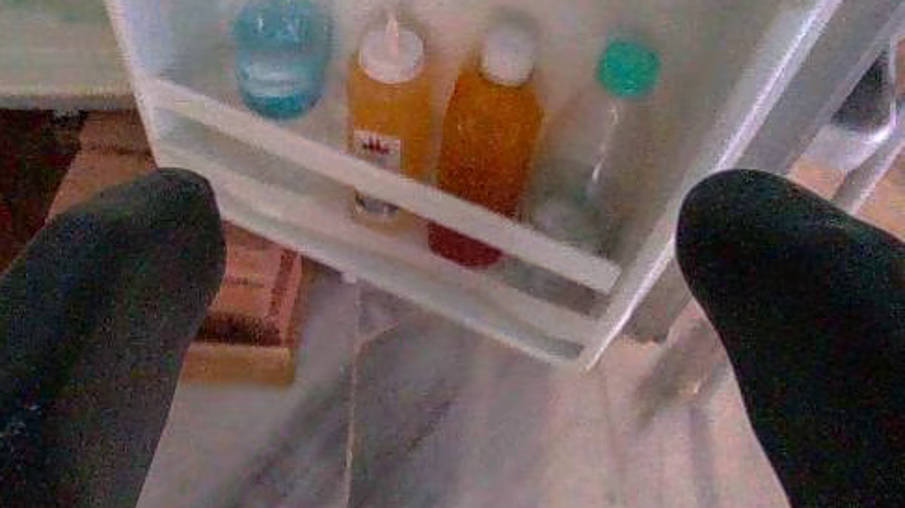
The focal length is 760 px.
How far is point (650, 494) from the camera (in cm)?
74.3
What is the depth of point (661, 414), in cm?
79.1
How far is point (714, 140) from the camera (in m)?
0.32
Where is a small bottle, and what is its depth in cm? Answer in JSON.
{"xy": [283, 19], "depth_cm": 43.2}
